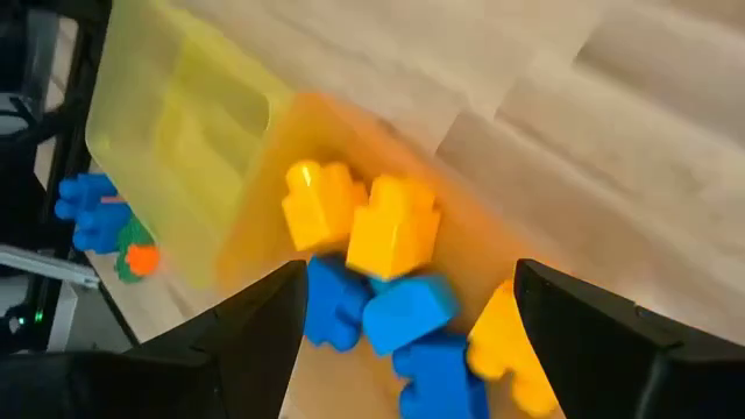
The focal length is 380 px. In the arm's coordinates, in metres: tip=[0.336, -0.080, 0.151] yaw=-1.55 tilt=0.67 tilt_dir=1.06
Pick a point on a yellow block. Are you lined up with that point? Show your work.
Yellow block: pixel (394, 226)
Going straight down, the gripper lands at: (536, 231)
Gap right in the image ≈ -0.063 m
Gap up in the image ≈ 0.005 m
Image right, in the arm's axes = (cos(yaw), sin(yaw)) = (cos(-1.55), sin(-1.55)) = (0.021, -1.000)
Image up, in the arm's axes = (-sin(yaw), cos(yaw)) = (1.000, 0.021)
Move = gap right * image right + gap up * image up = -0.063 * (0.021, -1.000) + 0.005 * (1.000, 0.021) = (0.004, 0.063) m
Goal = tip + move = (0.336, -0.080) + (0.004, 0.063) = (0.340, -0.017) m
Distance to move = sqrt(0.004^2 + 0.063^2) = 0.063 m
Lined up (within 0.02 m)? 0.063 >= 0.02, so no
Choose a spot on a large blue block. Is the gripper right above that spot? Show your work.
Large blue block: pixel (444, 393)
Going straight down, the gripper lands at: (536, 231)
Gap right in the image ≈ -0.047 m
Gap up in the image ≈ -0.104 m
Image right, in the arm's axes = (cos(yaw), sin(yaw)) = (cos(-1.55), sin(-1.55)) = (0.021, -1.000)
Image up, in the arm's axes = (-sin(yaw), cos(yaw)) = (1.000, 0.021)
Move = gap right * image right + gap up * image up = -0.047 * (0.021, -1.000) + (-0.104) * (1.000, 0.021) = (-0.105, 0.045) m
Goal = tip + move = (0.336, -0.080) + (-0.105, 0.045) = (0.231, -0.035) m
Distance to move = sqrt((-0.105)^2 + 0.045^2) = 0.114 m
Lined up (within 0.02 m)? 0.114 >= 0.02, so no
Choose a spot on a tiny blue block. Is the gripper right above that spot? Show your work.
Tiny blue block: pixel (410, 310)
Going straight down, the gripper lands at: (536, 231)
Gap right in the image ≈ -0.068 m
Gap up in the image ≈ -0.052 m
Image right, in the arm's axes = (cos(yaw), sin(yaw)) = (cos(-1.55), sin(-1.55)) = (0.021, -1.000)
Image up, in the arm's axes = (-sin(yaw), cos(yaw)) = (1.000, 0.021)
Move = gap right * image right + gap up * image up = -0.068 * (0.021, -1.000) + (-0.052) * (1.000, 0.021) = (-0.053, 0.067) m
Goal = tip + move = (0.336, -0.080) + (-0.053, 0.067) = (0.283, -0.013) m
Distance to move = sqrt((-0.053)^2 + 0.067^2) = 0.085 m
Lined up (within 0.02 m)? 0.085 >= 0.02, so no
